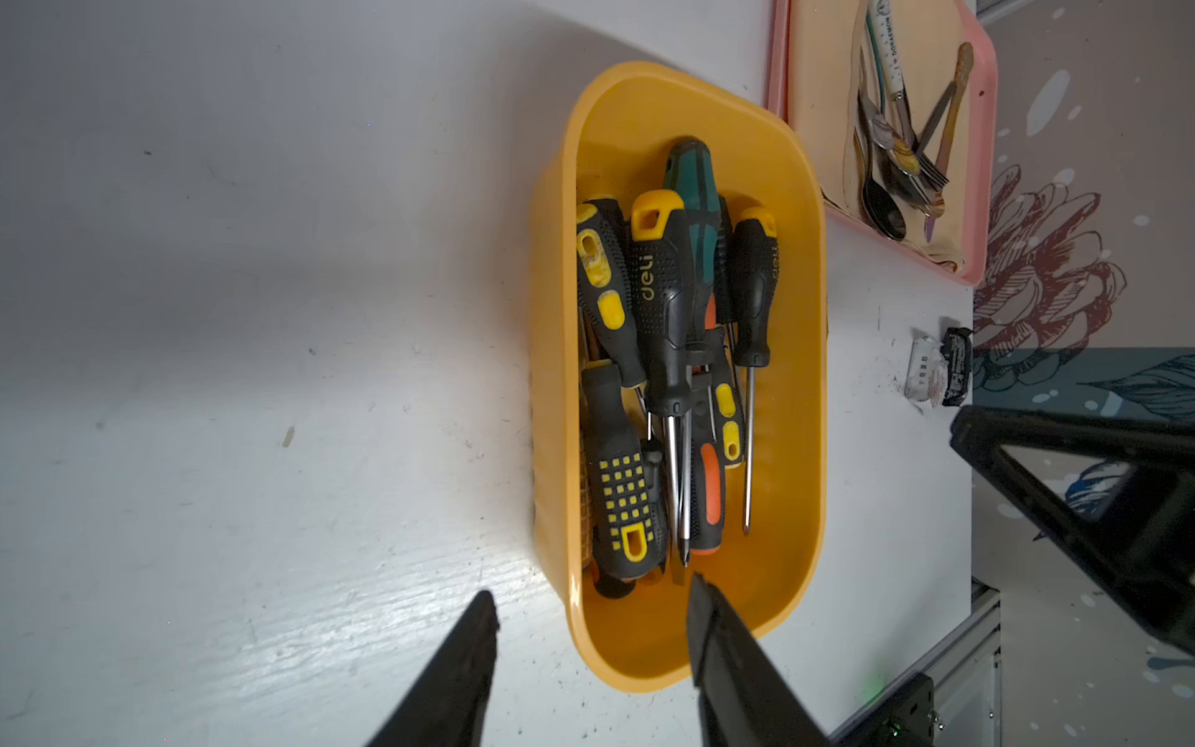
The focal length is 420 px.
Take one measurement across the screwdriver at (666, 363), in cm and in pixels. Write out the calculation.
Physical span ≈ 17.2 cm
Edges: (655, 190), (679, 553)
Span in the image = sqrt((679 - 655)^2 + (553 - 190)^2) = 364 px
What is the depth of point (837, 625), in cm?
36.1
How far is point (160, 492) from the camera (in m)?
0.14
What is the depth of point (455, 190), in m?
0.19
